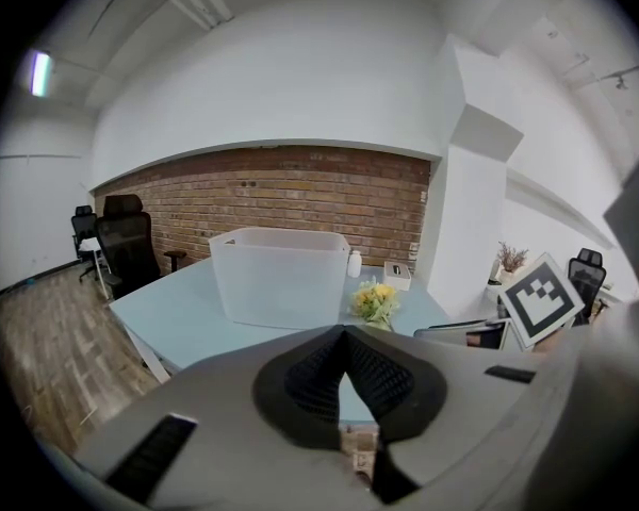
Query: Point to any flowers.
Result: 374,301
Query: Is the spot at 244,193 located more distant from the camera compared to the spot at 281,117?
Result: yes
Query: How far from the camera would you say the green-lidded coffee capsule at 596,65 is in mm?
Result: no green-lidded coffee capsule in this image
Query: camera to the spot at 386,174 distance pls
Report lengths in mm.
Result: 769
